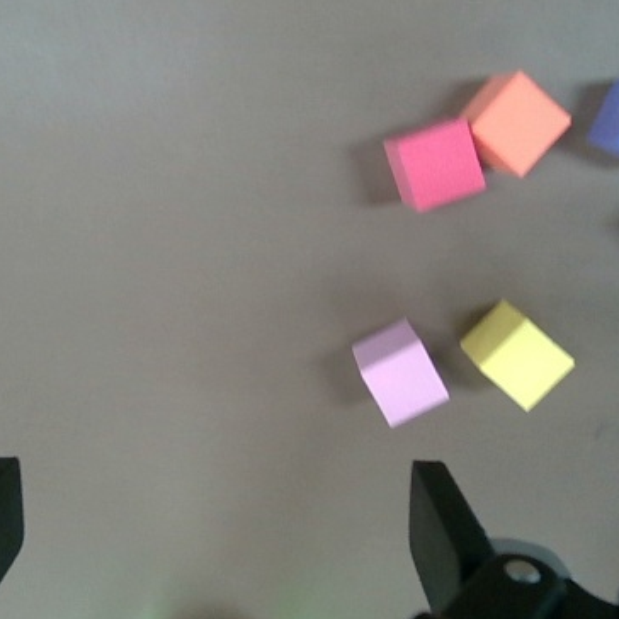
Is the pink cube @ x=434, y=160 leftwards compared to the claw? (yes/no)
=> No.
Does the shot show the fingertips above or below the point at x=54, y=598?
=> Above.
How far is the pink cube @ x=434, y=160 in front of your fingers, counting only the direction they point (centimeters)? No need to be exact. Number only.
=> 39
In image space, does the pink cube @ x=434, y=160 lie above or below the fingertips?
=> Above.
